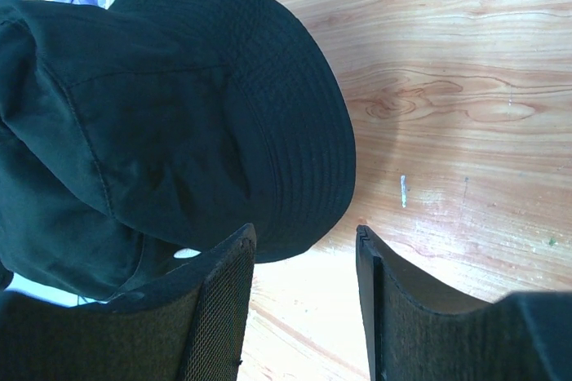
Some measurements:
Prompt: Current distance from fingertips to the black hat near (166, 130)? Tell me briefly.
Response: Roughly 8.9 centimetres.

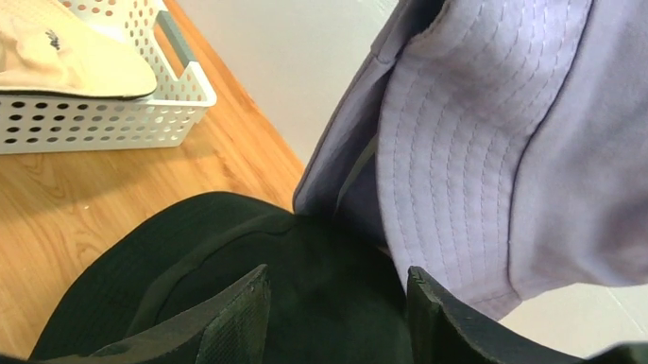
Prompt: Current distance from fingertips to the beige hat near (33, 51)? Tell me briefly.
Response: Roughly 39.2 centimetres.

